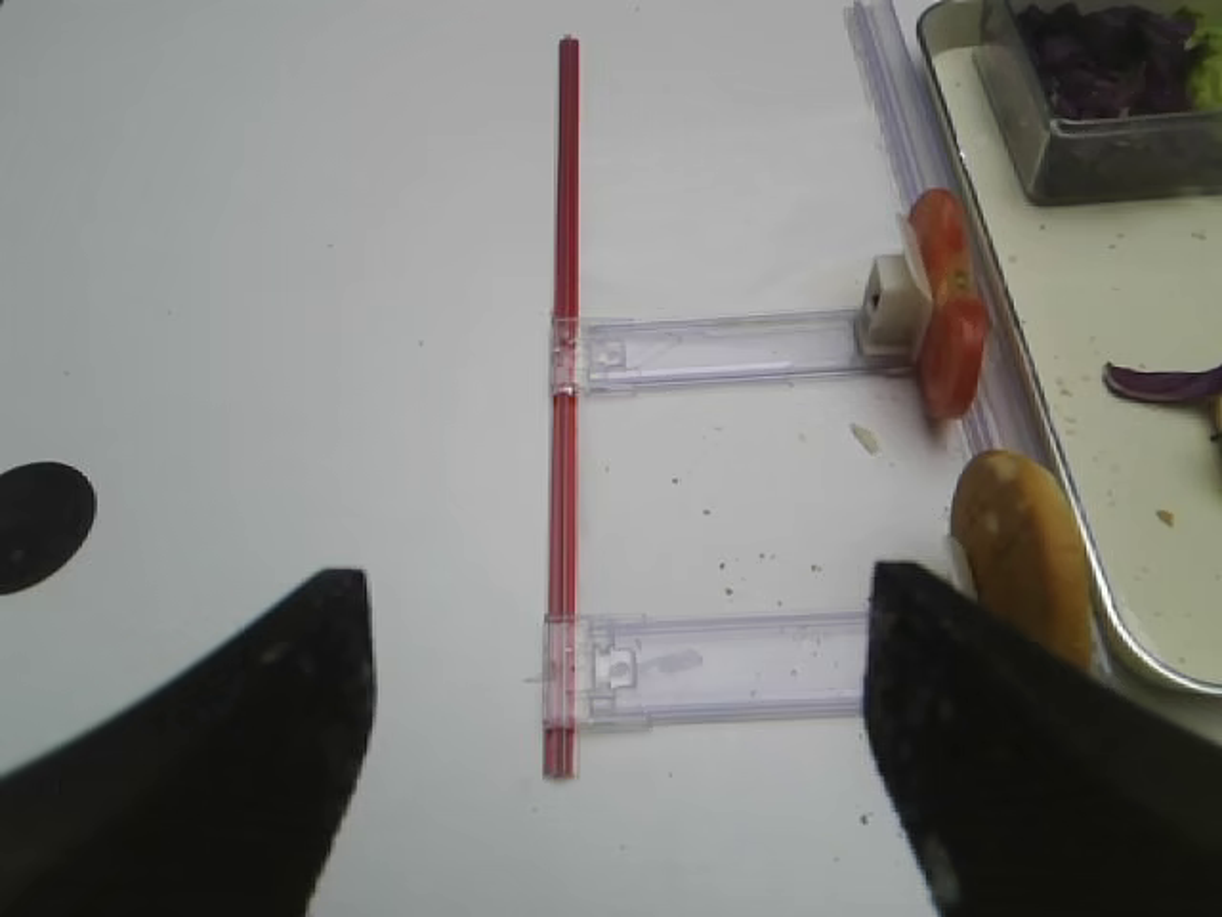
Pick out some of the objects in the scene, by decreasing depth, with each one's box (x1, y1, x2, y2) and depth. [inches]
- clear plastic container: [976, 0, 1222, 204]; 16.4 in
- metal tray: [916, 0, 1222, 695]; 16.2 in
- clear plastic strip: [554, 309, 911, 394]; 16.2 in
- black disc: [0, 462, 95, 594]; 15.4 in
- purple vegetable piece: [1104, 363, 1222, 403]; 15.0 in
- red rod: [544, 36, 580, 779]; 14.0 in
- clear plastic strip: [544, 611, 867, 732]; 13.1 in
- brown bread roll: [951, 451, 1092, 671]; 10.4 in

